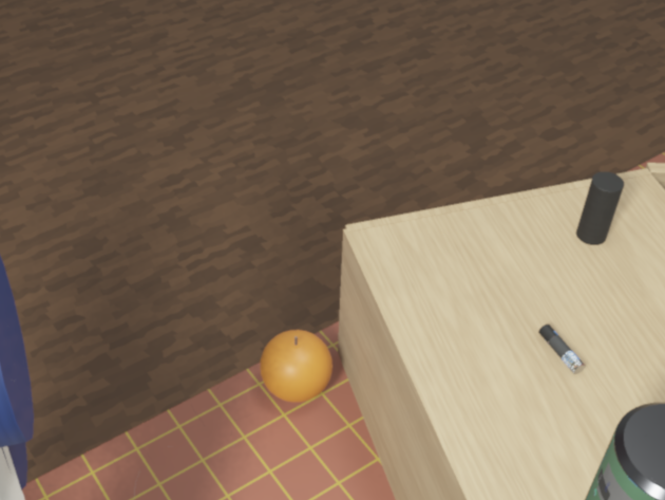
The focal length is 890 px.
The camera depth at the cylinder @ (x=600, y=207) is 73.2 cm.
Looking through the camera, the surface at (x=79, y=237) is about 197.4 cm away.
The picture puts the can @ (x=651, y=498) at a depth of 45.6 cm.
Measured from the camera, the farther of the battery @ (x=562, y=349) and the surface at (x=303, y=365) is the surface at (x=303, y=365).
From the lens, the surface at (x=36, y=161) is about 216.6 cm away.
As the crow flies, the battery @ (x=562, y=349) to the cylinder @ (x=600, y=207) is 13.6 cm.
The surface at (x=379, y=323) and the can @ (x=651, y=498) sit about 29.2 cm from each other.
